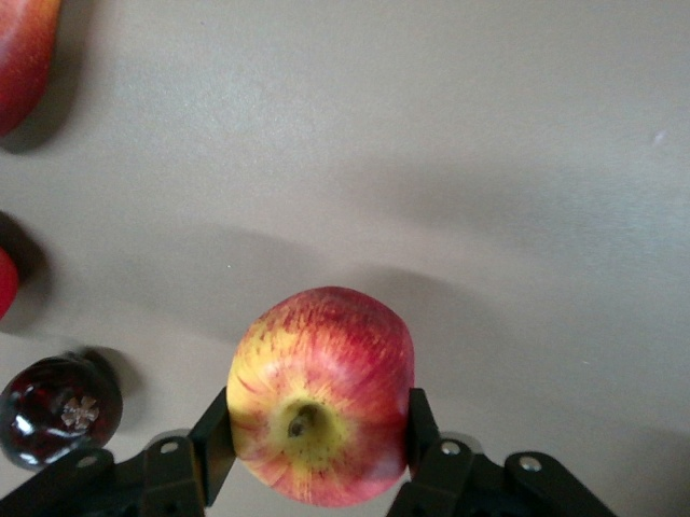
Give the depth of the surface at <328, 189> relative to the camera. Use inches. 9 in
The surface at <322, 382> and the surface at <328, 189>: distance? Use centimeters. 12 cm
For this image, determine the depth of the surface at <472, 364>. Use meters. 0.24 m
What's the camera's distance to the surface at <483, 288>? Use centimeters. 23 cm
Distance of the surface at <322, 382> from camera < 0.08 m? no
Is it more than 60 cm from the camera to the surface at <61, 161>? no
